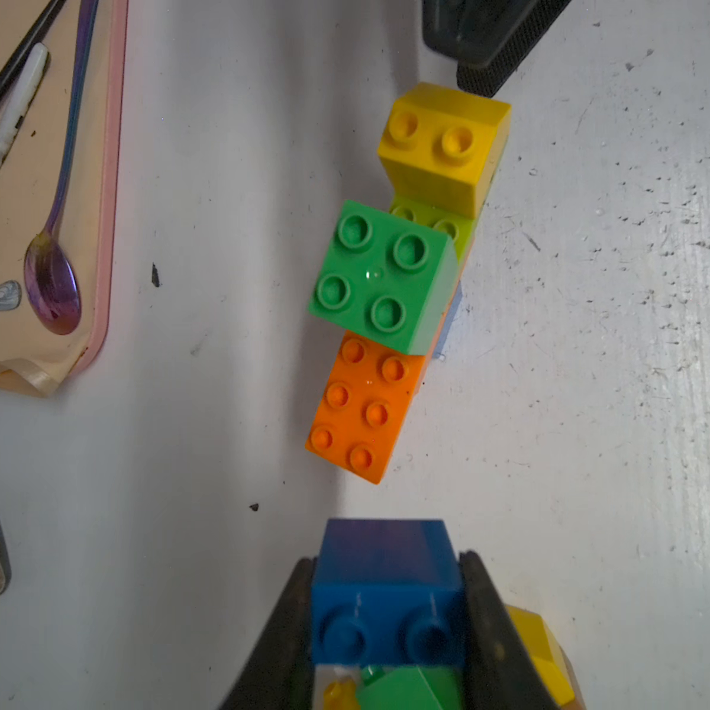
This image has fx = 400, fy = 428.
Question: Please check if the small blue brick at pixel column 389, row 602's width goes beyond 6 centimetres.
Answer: Nope

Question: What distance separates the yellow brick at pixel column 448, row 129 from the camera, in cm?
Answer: 11.5 centimetres

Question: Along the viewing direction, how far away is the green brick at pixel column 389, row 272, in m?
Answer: 0.107 metres

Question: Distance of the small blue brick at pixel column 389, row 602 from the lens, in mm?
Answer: 78 millimetres

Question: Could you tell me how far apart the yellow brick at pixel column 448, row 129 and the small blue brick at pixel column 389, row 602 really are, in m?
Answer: 0.113 metres

